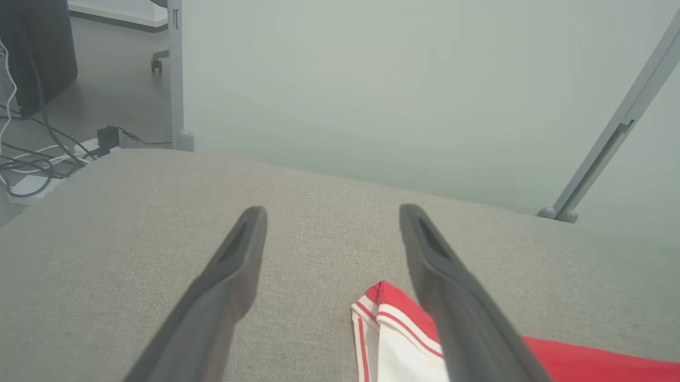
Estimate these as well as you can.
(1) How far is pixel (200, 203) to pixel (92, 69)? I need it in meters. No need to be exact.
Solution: They're about 2.04 m apart.
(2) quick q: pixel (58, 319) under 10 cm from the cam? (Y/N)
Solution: N
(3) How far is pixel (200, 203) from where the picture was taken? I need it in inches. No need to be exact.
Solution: Roughly 16 in from the viewpoint.
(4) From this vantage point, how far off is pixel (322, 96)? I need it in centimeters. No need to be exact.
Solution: That's 80 cm.
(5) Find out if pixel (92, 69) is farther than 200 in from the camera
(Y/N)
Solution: N
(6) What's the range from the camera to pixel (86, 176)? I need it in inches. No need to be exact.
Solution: Roughly 17 in.
